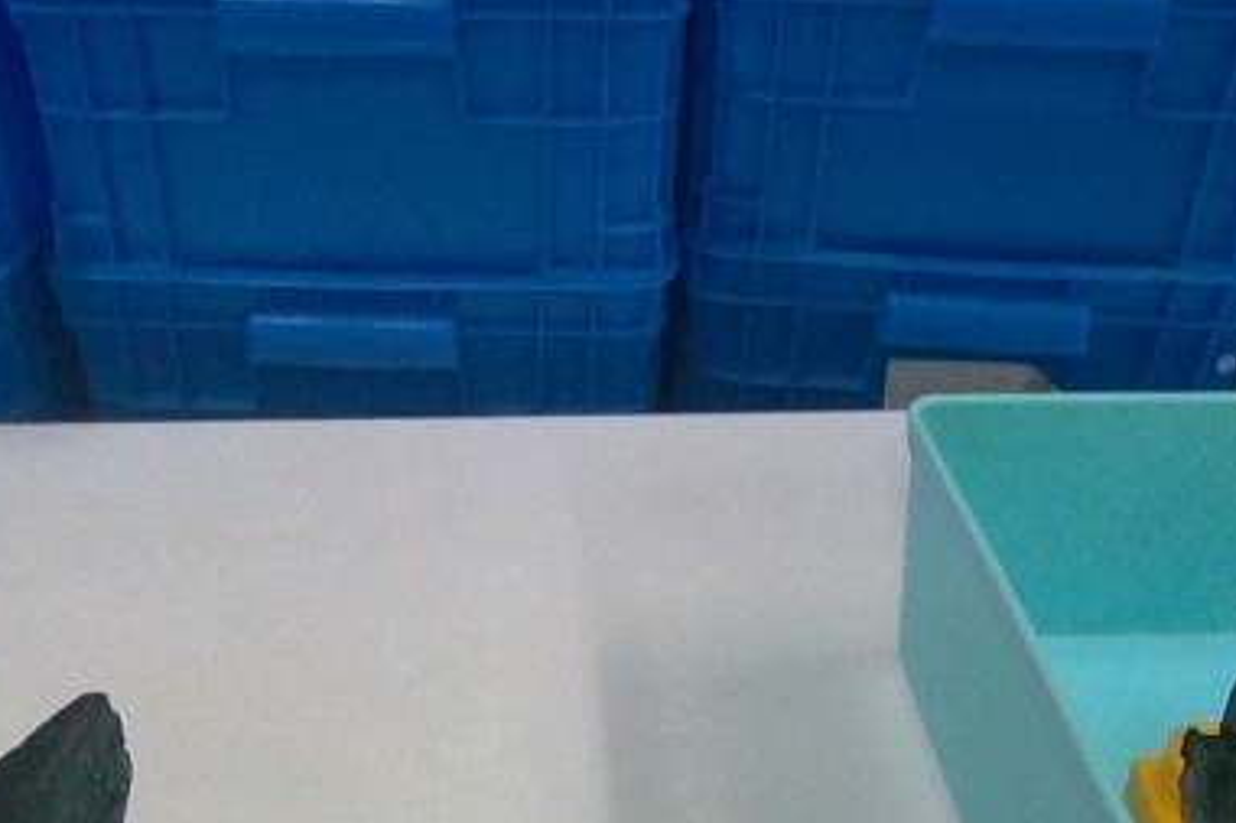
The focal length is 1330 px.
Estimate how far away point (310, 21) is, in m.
0.57
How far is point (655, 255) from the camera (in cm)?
64.8
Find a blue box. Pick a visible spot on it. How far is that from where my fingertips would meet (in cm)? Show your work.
Where the fingertips would meet: at (677, 714), depth ≈ 10.0 cm
Blue box: at (265, 99), depth ≈ 60.0 cm
Ahead = object depth - fingertip depth = 60.0 - 10.0 = 50.0 cm
Right of the fingertips ≈ -14.4 cm
Down from the fingertips ≈ -16.7 cm
Distance = sqrt(ahead^2 + right^2 + down^2) = sqrt(50.0^2 + (-14.4)^2 + (-16.7)^2) = 54.6 cm
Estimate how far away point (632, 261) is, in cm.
64.8
